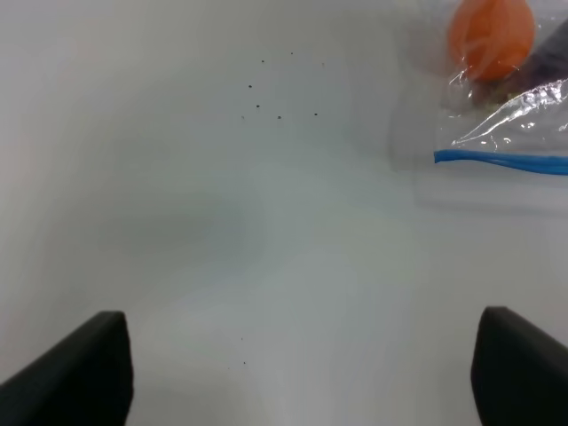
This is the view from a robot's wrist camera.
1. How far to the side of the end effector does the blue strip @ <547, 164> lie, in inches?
Right 8.3 in.
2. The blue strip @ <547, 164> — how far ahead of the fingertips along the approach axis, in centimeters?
32.3 cm.
